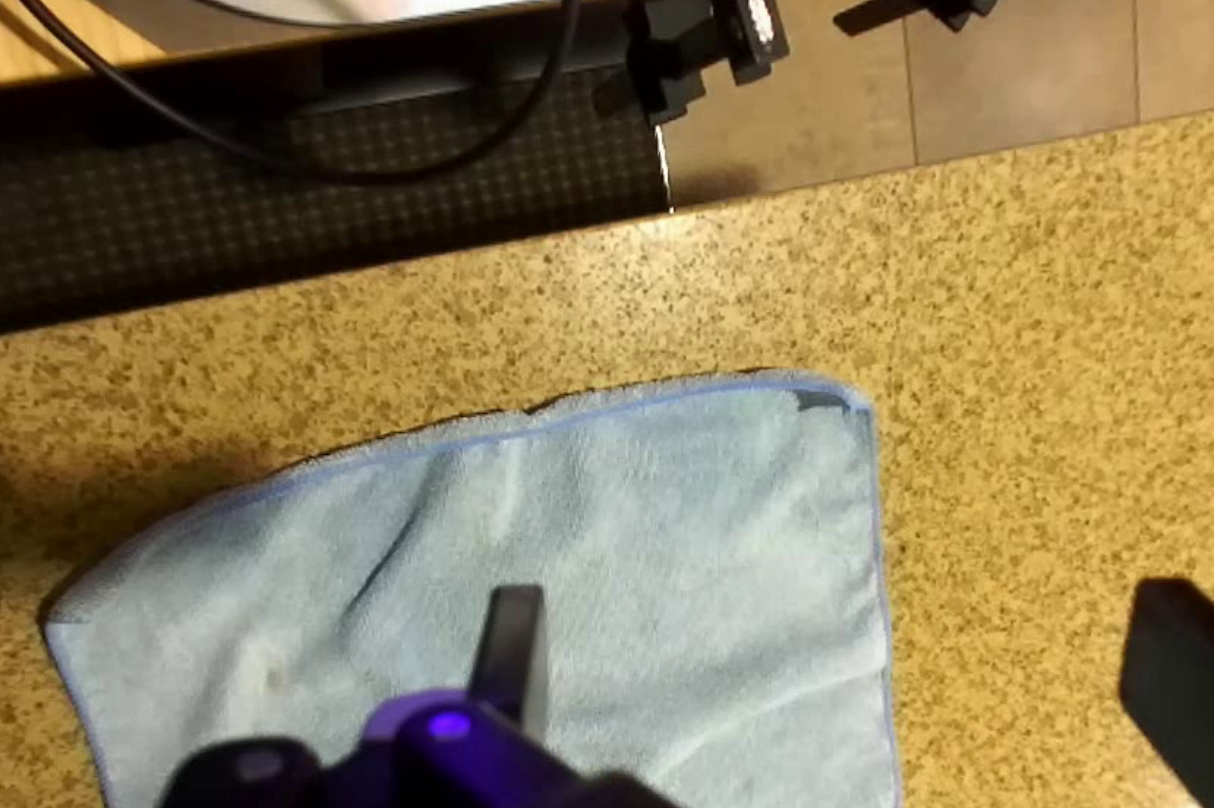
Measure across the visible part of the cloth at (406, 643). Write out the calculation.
Physical size ≈ 39.8 cm
Endpoints: (58, 669), (885, 609)
Apparent size = sqrt((885 - 58)^2 + (669 - 609)^2) = 829 px
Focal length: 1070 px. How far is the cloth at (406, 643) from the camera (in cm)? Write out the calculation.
Distance = focal length * physical size / apparent size = 1070 * 39.8 / 829 = 51.4 cm
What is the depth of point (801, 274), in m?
0.519
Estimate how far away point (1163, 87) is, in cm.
151.7
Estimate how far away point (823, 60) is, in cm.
137.5
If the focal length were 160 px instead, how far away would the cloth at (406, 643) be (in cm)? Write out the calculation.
Distance = focal length * physical size / apparent size = 160 * 39.8 / 829 = 7.7 cm
